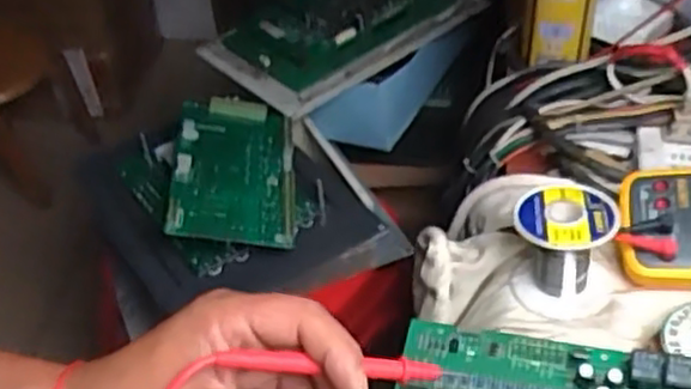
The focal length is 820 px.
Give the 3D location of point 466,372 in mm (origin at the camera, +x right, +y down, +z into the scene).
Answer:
(69, 102, 466)

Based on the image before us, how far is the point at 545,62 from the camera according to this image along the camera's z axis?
0.760 metres

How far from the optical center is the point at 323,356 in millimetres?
344

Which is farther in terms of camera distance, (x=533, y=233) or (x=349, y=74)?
(x=349, y=74)

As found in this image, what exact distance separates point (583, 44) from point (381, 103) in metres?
0.238

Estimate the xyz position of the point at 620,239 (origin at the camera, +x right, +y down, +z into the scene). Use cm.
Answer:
(18.0, 3.0, 53.3)

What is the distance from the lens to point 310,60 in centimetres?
93.8

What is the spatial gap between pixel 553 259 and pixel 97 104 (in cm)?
138.5

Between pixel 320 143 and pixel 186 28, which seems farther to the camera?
pixel 186 28

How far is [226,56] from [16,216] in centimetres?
83.4

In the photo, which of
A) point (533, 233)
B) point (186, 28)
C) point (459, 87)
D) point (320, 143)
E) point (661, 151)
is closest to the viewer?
point (533, 233)

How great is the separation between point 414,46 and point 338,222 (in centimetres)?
26.0

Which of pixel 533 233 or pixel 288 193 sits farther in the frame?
pixel 288 193

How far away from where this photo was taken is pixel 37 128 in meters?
1.759

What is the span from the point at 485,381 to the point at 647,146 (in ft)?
0.923

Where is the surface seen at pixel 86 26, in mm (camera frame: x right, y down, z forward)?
(-521, -338, 1652)

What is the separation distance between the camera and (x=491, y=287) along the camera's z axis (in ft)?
1.856

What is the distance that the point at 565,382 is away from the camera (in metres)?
0.455

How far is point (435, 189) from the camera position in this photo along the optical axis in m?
1.020

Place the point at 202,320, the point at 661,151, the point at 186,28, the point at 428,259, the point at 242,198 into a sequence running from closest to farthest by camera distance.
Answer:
the point at 202,320
the point at 428,259
the point at 661,151
the point at 242,198
the point at 186,28

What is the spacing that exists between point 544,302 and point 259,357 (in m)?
0.266

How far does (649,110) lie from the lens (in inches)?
26.18

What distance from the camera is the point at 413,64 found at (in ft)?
3.069
